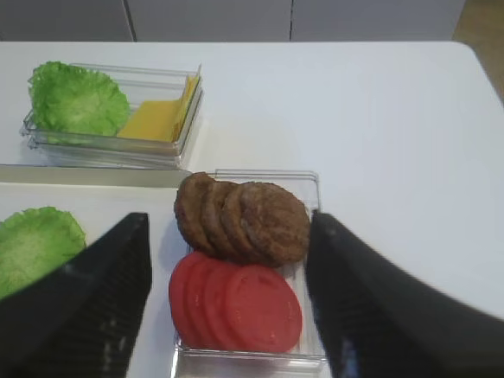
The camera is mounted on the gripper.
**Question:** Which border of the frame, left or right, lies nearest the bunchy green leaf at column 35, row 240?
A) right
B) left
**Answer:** B)

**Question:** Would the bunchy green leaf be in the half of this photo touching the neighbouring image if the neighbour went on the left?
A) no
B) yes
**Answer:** B)

